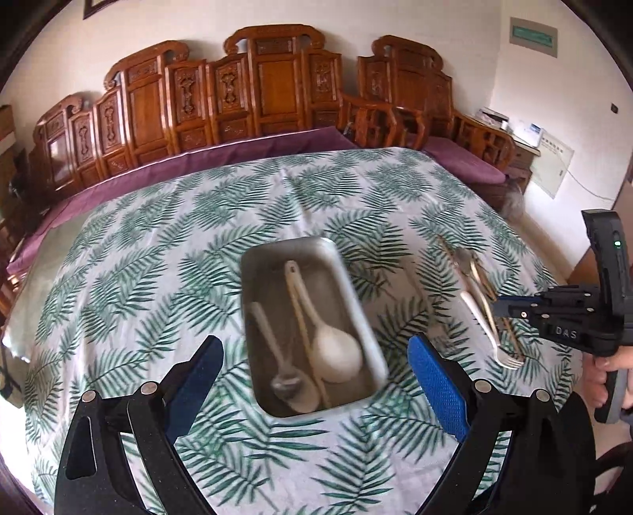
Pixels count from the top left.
point-to-point distance the spot at pixel (x=315, y=316)–the steel tray at (x=356, y=313): 2.1 inches
